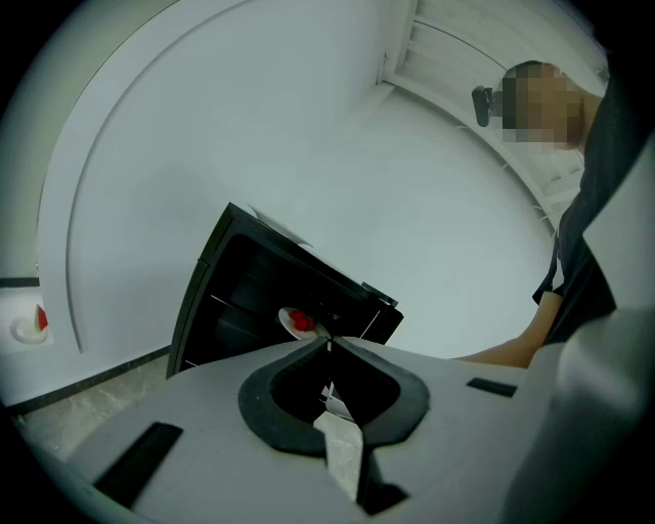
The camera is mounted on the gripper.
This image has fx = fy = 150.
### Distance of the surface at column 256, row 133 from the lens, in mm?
Approximately 496 mm.

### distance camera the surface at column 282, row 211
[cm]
Approximately 96.4 cm.

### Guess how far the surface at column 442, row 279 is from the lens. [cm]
Approximately 91.1 cm.

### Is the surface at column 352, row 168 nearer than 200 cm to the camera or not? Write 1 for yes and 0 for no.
1

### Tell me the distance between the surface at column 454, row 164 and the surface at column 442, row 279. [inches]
Approximately 37.1 in.

